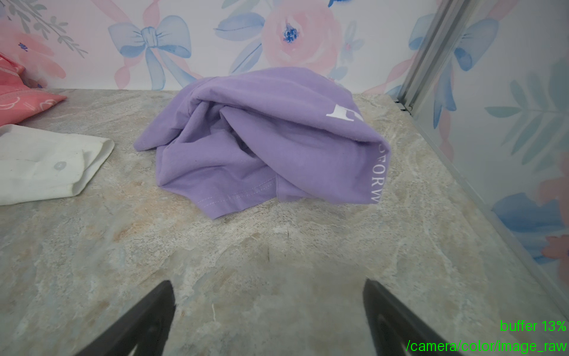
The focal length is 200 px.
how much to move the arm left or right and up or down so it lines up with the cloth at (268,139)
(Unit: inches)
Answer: You point straight at the cloth at (268,139) after moving 0.0 in right and 1.2 in up.
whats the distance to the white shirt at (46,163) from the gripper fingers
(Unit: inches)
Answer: Measured at the fingertips, my distance to the white shirt at (46,163) is 12.6 in.
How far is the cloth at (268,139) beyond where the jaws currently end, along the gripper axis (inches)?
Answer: The gripper's remaining advance to be level with the cloth at (268,139) is 5.2 in.
